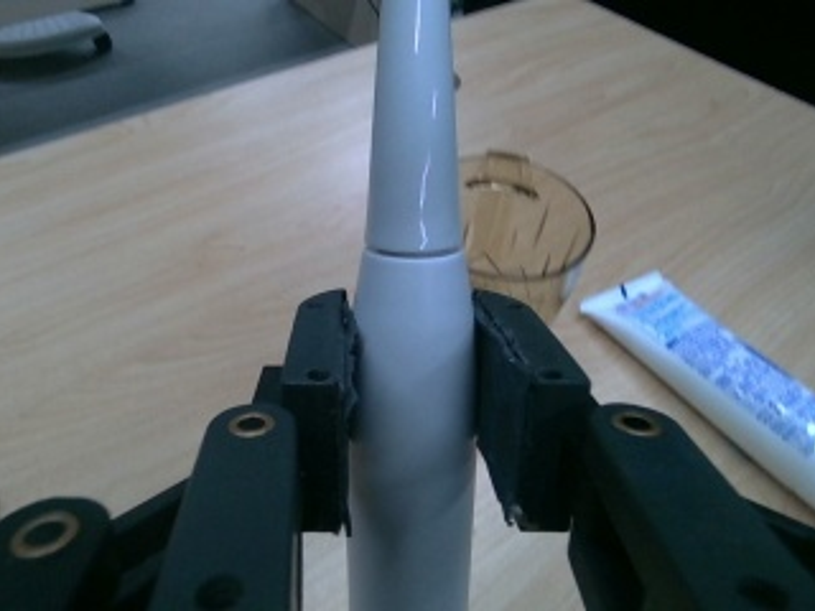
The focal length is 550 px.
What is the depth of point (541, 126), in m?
0.446
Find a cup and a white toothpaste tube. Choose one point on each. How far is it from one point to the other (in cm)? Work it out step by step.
Cup: at (528, 222), depth ~ 26.8 cm
White toothpaste tube: at (785, 426), depth ~ 24.6 cm
Offset in the image plane ~ 14.4 cm
Depth offset = 26.8 - 24.6 = 2.2 cm
Distance = sqrt(offset in the image plane**2 + depth offset**2) = sqrt(14.4**2 + 2.2**2) = 14.6 cm
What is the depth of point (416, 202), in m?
0.088
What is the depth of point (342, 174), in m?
0.404
